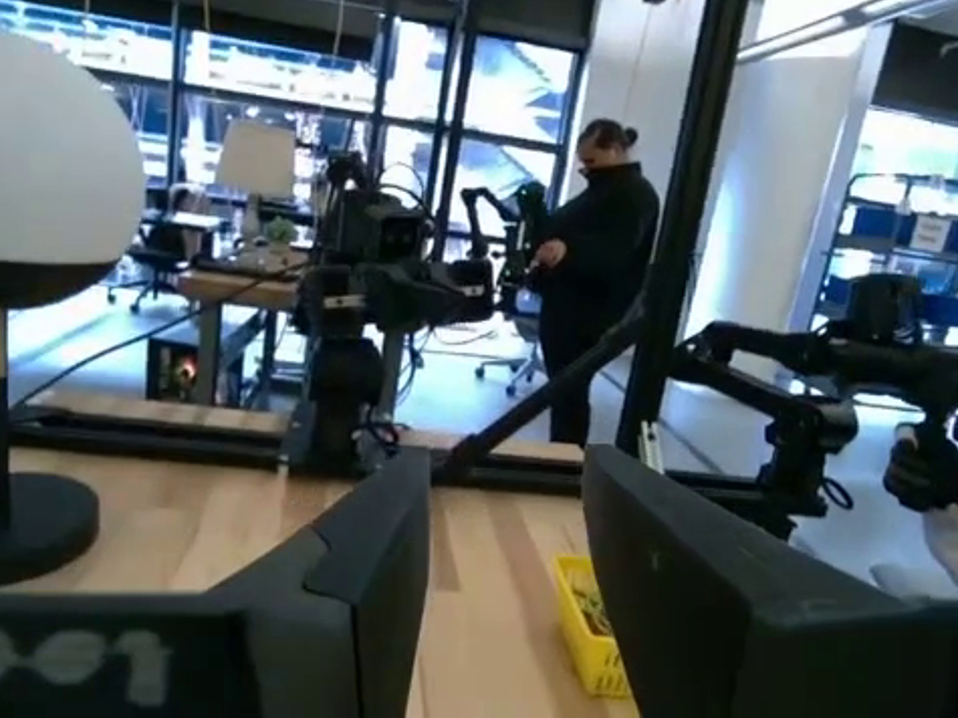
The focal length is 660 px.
Query: Looking at the gripper, is the shallow yellow plastic bin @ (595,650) off to its left or its right? Answer in a sentence.
Result: Aligning the TCP with the shallow yellow plastic bin requires a shift to the right.
Query: In this camera frame, is the shallow yellow plastic bin above or below where the gripper is pointing, i.e. should it move up or down? Answer in a sentence.
Result: Aiming the end effector at the shallow yellow plastic bin requires, in the camera image, a move down.
Query: Along the gripper's forward direction, how far do the fingertips have left to the shallow yellow plastic bin? Answer in a sentence.
Result: Along the gripper's pointing direction, the shallow yellow plastic bin lies ahead of the fingertips by 265 mm.
